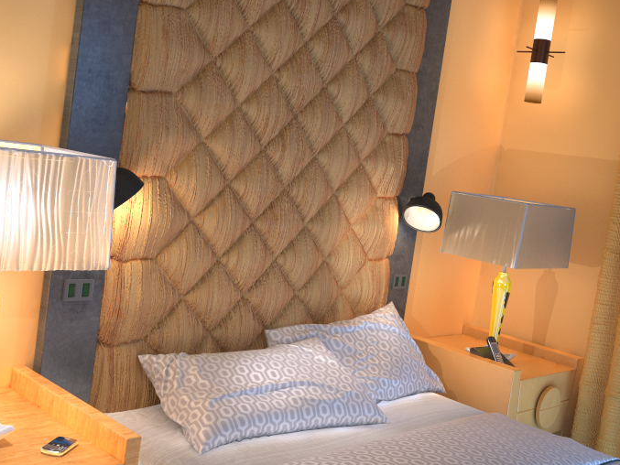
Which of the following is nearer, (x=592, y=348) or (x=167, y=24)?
(x=167, y=24)

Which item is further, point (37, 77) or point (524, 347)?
point (524, 347)

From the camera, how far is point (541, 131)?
429 cm

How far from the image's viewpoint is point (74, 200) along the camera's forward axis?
208cm

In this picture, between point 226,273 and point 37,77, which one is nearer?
point 37,77

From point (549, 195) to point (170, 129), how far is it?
7.44 ft

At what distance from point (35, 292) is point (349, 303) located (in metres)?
1.49

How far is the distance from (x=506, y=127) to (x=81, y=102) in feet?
8.46

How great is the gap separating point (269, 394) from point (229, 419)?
24 centimetres

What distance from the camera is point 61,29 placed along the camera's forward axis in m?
2.59

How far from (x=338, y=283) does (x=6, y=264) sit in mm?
1858

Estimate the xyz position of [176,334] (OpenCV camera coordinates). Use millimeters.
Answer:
(-488, 373, 2997)

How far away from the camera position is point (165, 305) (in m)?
2.95

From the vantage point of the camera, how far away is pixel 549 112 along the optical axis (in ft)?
14.0

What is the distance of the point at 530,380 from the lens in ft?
12.2

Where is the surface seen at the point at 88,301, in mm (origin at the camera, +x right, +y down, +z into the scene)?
(-747, 233, 2771)

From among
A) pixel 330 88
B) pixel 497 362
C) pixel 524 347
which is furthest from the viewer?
pixel 524 347

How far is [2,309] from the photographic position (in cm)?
262

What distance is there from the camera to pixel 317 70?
3.30m

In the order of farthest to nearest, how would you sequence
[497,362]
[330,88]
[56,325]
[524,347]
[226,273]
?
[524,347] → [497,362] → [330,88] → [226,273] → [56,325]

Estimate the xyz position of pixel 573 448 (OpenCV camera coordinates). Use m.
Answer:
(0.97, 0.80, 2.99)

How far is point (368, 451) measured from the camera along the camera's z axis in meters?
2.61

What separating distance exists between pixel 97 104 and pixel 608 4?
106 inches
